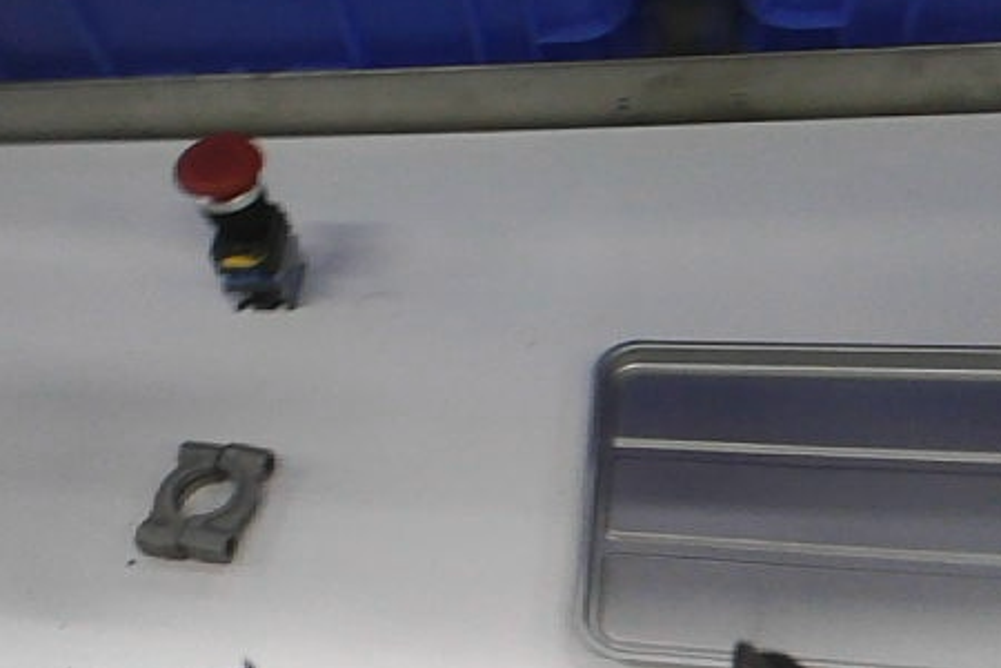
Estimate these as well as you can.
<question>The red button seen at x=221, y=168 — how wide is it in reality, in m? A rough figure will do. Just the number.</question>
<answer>0.04</answer>
